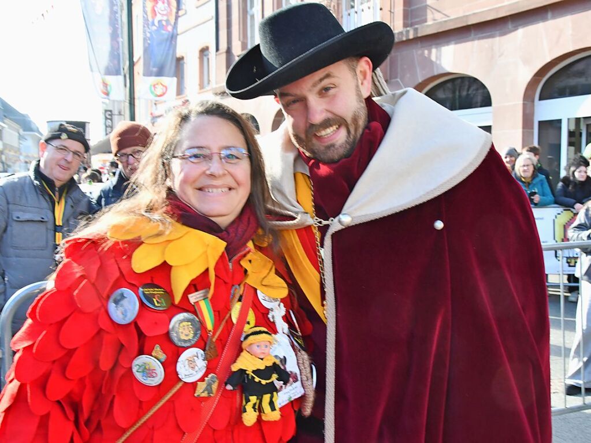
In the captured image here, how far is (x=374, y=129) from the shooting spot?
1.89 m

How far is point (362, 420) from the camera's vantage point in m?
1.64

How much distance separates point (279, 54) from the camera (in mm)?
1875

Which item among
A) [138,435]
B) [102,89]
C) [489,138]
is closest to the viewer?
[138,435]

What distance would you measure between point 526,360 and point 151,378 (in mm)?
1166

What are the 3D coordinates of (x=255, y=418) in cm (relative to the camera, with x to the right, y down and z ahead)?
(-12, 58, 155)

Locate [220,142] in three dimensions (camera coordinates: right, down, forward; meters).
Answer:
(-0.24, -0.26, 1.73)

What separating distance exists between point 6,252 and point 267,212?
2383 millimetres

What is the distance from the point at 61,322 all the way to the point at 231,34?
50.9ft

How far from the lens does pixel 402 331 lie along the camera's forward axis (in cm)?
166

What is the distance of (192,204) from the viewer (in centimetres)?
170

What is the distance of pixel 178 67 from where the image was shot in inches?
812

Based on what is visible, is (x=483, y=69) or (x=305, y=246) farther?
(x=483, y=69)

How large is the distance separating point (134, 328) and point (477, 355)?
105 centimetres

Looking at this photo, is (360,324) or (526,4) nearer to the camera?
(360,324)

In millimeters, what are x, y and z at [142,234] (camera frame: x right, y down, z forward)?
(-454, 40, 1566)

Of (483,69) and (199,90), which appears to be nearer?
(483,69)

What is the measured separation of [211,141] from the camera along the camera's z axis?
5.65 ft

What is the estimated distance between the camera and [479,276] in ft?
5.49

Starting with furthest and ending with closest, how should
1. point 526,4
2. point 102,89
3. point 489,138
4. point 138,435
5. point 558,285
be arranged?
1. point 102,89
2. point 526,4
3. point 558,285
4. point 489,138
5. point 138,435

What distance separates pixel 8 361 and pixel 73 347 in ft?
3.59

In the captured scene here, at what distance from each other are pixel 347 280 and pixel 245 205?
441 millimetres

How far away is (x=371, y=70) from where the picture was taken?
2.01 metres
